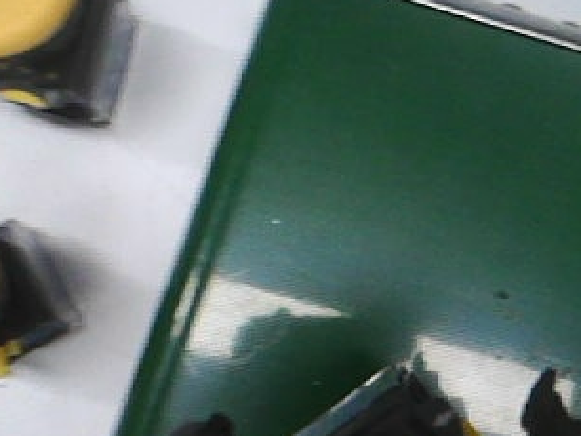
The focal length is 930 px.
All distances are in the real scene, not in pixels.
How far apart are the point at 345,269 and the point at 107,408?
0.339ft

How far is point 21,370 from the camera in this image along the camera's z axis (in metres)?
0.28

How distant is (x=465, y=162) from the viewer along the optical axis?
0.704 ft

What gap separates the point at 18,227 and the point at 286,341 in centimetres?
10.2

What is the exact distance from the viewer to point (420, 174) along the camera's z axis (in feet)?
0.70

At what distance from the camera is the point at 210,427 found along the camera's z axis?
0.12 metres

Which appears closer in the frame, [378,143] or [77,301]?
[378,143]

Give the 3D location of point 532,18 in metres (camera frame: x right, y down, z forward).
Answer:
(0.056, -0.046, 0.216)

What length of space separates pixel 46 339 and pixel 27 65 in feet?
0.24

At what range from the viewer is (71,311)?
27.3 cm

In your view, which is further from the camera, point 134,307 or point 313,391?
point 134,307

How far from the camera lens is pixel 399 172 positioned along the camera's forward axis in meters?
0.21

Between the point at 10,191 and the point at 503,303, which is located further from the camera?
the point at 10,191

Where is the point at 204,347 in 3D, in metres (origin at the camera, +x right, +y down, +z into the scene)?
(-0.019, 0.029, 0.212)

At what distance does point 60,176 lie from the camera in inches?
11.40

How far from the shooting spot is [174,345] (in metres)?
0.21

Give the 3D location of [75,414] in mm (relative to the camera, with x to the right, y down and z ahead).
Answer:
(-63, 58, 279)

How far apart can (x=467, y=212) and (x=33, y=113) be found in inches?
5.73

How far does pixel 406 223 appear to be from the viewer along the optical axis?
0.21 metres

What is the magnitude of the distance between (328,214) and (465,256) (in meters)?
0.03

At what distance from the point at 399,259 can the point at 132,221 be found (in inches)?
4.06
